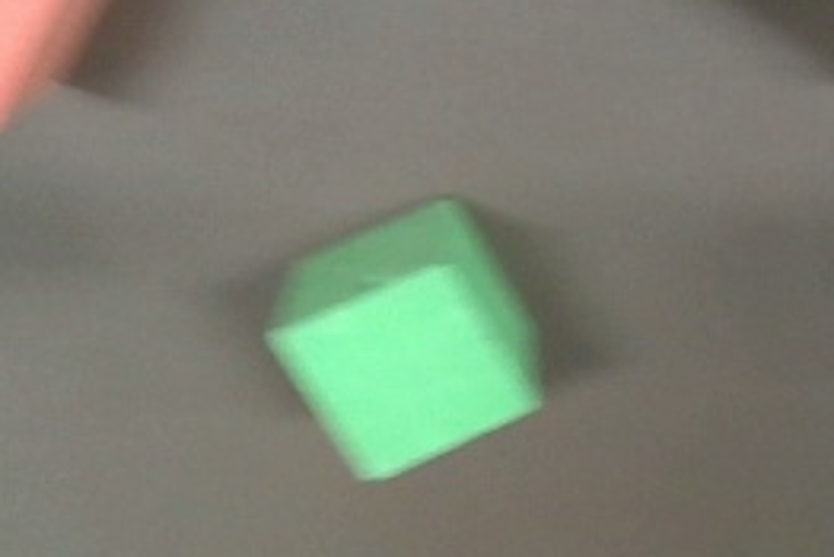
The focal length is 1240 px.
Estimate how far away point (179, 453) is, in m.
0.465
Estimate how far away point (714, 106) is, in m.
0.422
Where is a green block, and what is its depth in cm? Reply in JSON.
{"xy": [409, 335], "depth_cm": 38.4}
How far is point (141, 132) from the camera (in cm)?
41.8
